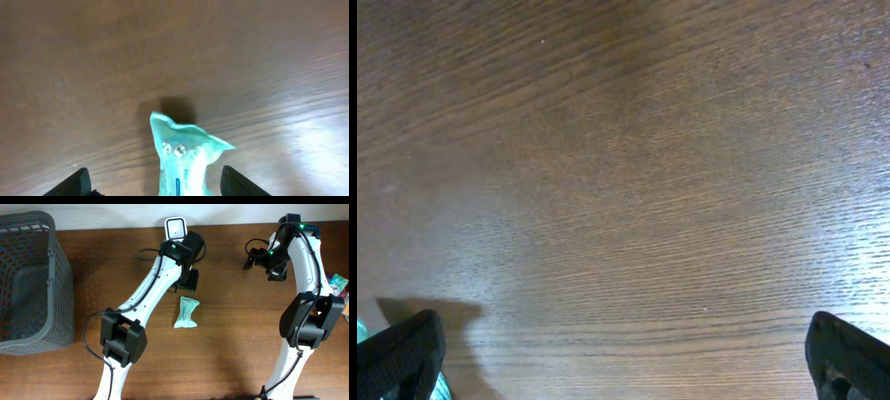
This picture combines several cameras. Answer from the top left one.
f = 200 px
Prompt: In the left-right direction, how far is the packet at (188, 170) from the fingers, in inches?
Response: Right: 1.2 inches.

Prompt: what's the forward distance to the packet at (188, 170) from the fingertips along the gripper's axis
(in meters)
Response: 0.067 meters.

